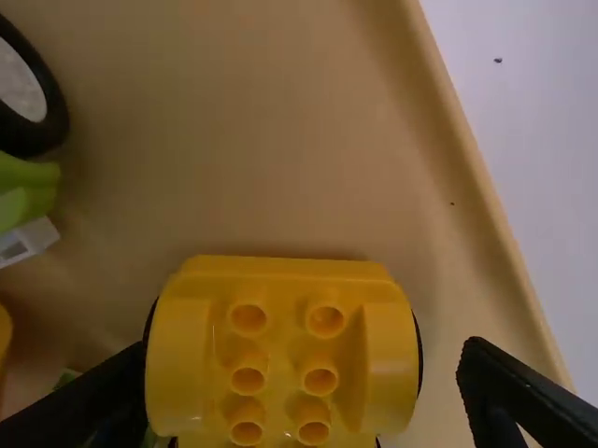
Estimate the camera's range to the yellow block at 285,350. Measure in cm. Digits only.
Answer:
8.2
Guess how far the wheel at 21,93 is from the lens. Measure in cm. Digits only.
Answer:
6.5
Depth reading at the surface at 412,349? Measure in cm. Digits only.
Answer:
7.7
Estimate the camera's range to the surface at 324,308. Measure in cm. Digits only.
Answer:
8.1
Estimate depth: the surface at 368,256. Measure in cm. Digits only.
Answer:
9.9
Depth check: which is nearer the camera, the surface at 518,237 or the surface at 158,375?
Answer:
surface at 158,375
